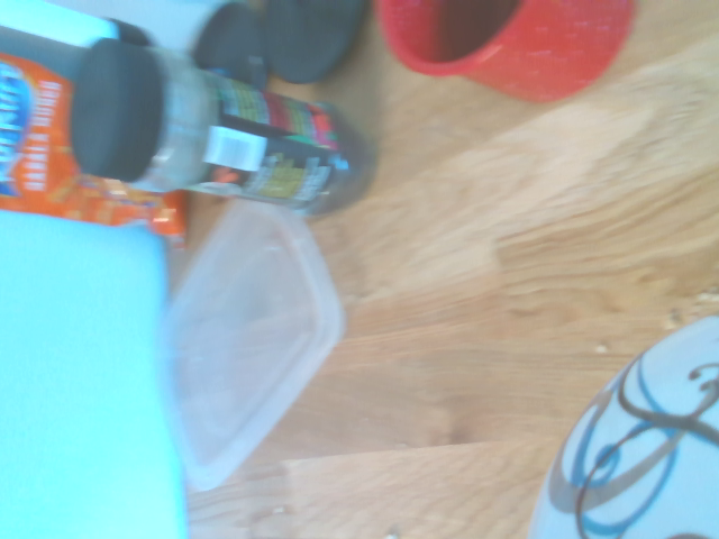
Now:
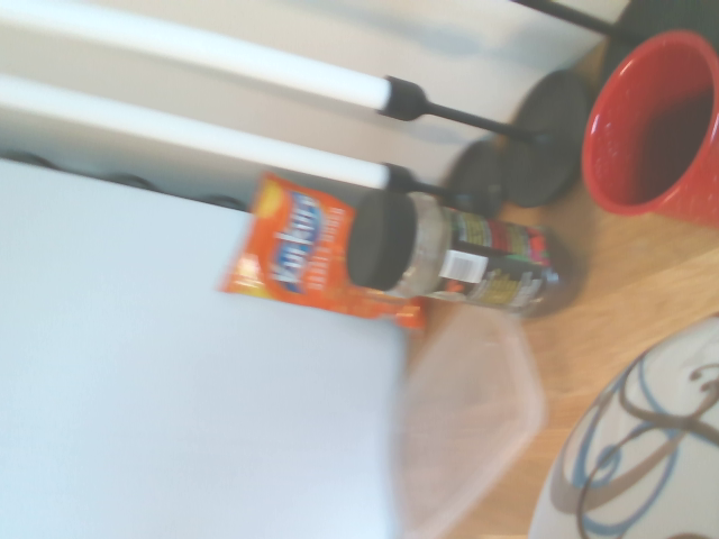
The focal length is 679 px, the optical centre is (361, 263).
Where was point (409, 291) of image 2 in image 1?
[166, 182]
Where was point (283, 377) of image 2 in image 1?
[6, 307]
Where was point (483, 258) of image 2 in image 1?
[260, 139]
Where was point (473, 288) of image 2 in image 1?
[249, 177]
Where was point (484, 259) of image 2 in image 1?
[262, 140]
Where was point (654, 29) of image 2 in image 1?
out of view
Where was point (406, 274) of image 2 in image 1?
[158, 159]
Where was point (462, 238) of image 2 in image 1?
[231, 111]
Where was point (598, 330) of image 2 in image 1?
[393, 224]
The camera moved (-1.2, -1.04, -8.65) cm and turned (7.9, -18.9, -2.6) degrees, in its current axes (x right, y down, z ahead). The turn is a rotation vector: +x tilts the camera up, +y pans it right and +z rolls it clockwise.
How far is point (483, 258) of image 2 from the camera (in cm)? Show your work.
Match in image 1: (260, 139)
Lens distortion: small
Without the rotation = (260, 139) rotated by (-7.9, 18.9, 2.6) degrees = (490, 235)
Disparity in y = 235 - 258 = -23 px
Pixels from centre = 235 - 263 = -28 px
Depth = (focal length · move down - pixels from centre · move ahead) / disparity = (679 · (-1.04) - (-28) · (-8.65)) / (-23) = (-706.16 - 242.2) / (-23) = -948.36 / (-23) = 41.2 cm
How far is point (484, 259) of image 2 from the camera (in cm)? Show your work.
Match in image 1: (262, 140)
Lens distortion: small
Without the rotation = (262, 140) rotated by (-7.9, 18.9, 2.6) degrees = (492, 236)
Disparity in y = 236 - 259 = -23 px
Pixels from centre = 236 - 263 = -27 px
Depth = (focal length · move down - pixels from centre · move ahead) / disparity = (679 · (-1.04) - (-27) · (-8.65)) / (-23) = (-706.16 - 233.55) / (-23) = -939.71 / (-23) = 40.9 cm
